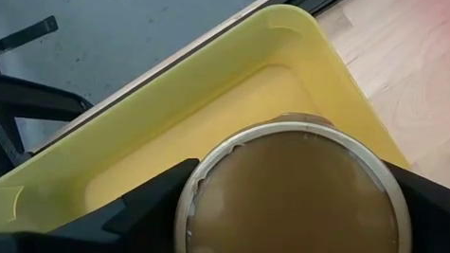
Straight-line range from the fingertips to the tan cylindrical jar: 3.9cm.
